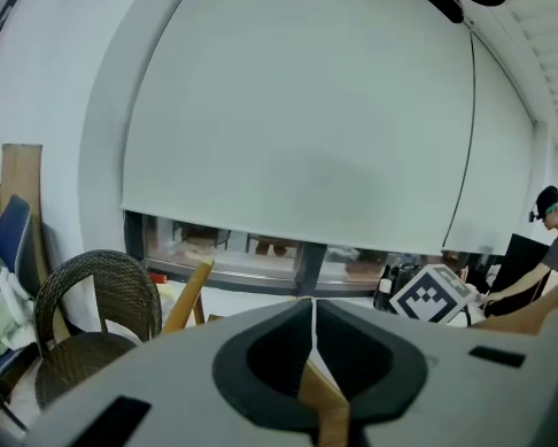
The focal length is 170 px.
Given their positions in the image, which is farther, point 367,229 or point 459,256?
point 459,256

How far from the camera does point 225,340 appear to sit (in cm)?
6.5

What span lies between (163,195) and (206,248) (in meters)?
0.612

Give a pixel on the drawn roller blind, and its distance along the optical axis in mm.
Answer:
(301, 115), 585 mm

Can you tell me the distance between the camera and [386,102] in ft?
1.862

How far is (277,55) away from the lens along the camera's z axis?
0.512m

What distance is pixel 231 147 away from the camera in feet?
2.007

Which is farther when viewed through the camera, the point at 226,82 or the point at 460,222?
the point at 460,222

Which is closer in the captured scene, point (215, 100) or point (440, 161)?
point (215, 100)

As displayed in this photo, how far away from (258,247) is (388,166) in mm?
941

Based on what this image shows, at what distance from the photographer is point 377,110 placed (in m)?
0.579

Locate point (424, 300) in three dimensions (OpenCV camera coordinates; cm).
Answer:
(15.5, 8.9, 14.1)

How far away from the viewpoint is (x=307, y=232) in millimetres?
717

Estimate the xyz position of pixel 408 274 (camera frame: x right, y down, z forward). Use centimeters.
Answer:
(66.7, 28.0, 73.8)

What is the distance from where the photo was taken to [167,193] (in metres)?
0.649

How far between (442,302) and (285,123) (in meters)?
0.675

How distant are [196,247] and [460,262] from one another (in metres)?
2.355

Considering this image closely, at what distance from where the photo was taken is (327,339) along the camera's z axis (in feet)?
0.302
